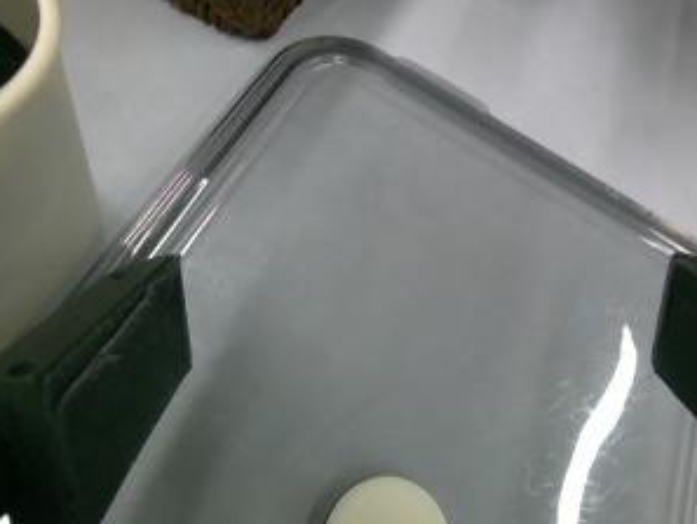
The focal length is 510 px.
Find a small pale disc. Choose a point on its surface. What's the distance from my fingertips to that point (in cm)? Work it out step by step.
Where the fingertips would meet: pixel (414, 275), depth ≈ 11.4 cm
Small pale disc: pixel (386, 501), depth ≈ 13.4 cm
Ahead = object depth - fingertip depth = 13.4 - 11.4 = 2.0 cm
Right of the fingertips ≈ -0.6 cm
Down from the fingertips ≈ 6.1 cm
Straight-line distance = √(ahead² + right² + down²) = √(2.0² + (-0.6)² + 6.1²) = 6.4 cm
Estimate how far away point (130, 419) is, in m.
0.071
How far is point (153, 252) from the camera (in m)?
0.146
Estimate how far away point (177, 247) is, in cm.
14.8
